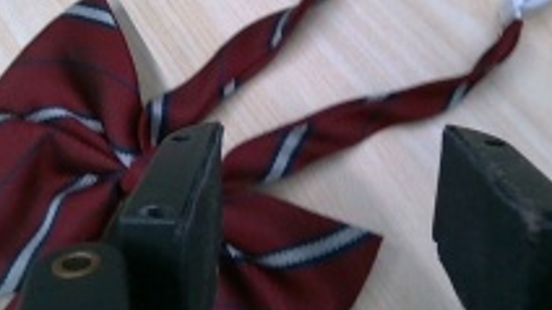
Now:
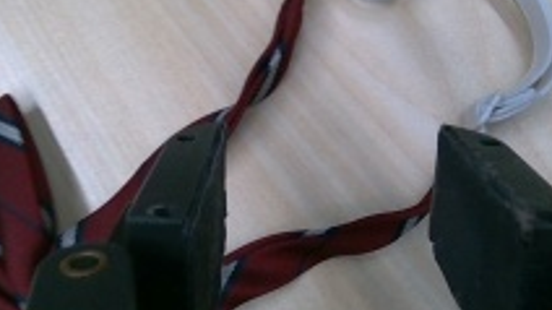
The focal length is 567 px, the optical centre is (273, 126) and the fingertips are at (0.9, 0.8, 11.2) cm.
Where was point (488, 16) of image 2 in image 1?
out of view
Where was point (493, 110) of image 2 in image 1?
out of view
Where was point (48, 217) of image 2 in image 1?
[136, 88]
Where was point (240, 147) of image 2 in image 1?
[304, 38]
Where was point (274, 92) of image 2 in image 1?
out of view
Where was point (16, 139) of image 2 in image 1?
[111, 22]
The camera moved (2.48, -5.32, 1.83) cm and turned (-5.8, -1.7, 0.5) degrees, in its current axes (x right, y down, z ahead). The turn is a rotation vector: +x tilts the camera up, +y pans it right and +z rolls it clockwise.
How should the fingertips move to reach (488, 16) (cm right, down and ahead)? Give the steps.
Same point in image 1: out of view, so can't triangulate
Depth ≈ 16.6 cm
Right of the camera = (x − centre x) × depth ÷ focal length = (488 − 273) × 16.6 ÷ 567 = 6.3 cm
Down from the camera = (y − centre y) × depth ÷ focal length = (16 − 126) × 16.6 ÷ 567 = -3.2 cm
Offset = (right, down, depth) − fingertips = (6.3, -3.2, 16.6) − (0.9, 0.8, 11.2) = (5.4, -4.0, 5.4) cm
Would the fingertips close on that exact spot? no
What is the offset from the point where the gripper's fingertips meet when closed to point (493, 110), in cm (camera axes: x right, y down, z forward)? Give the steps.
Same point in image 1: out of view, so can't triangulate
Depth ≈ 14.9 cm
Right of the camera = (x − centre x) × depth ÷ focal length = (493 − 273) × 14.9 ÷ 567 = 5.8 cm
Down from the camera = (y − centre y) × depth ÷ focal length = (110 − 126) × 14.9 ÷ 567 = -0.4 cm
Offset = (right, down, depth) − fingertips = (5.8, -0.4, 14.9) − (0.9, 0.8, 11.2) = (4.9, -1.2, 3.7) cm
Would the fingertips close on that exact spot? no
